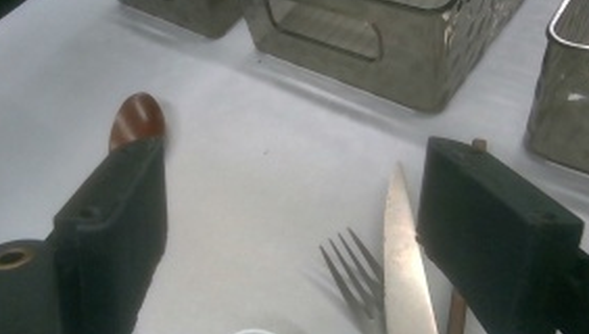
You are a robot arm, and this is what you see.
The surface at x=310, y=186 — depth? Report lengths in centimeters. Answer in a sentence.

The surface at x=310, y=186 is at a depth of 26.4cm.

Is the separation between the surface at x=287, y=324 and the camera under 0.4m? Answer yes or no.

Yes.

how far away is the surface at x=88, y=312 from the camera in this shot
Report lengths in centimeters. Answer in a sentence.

Along the camera's viewing axis, the surface at x=88, y=312 is 6.8cm out.

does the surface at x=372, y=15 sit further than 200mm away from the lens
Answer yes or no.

Yes.

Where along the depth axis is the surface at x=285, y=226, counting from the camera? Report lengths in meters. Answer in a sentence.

From where the picture was taken, the surface at x=285, y=226 is about 0.252m away.

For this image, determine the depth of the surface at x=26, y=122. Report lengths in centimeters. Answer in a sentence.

From where the picture was taken, the surface at x=26, y=122 is about 35.2cm away.

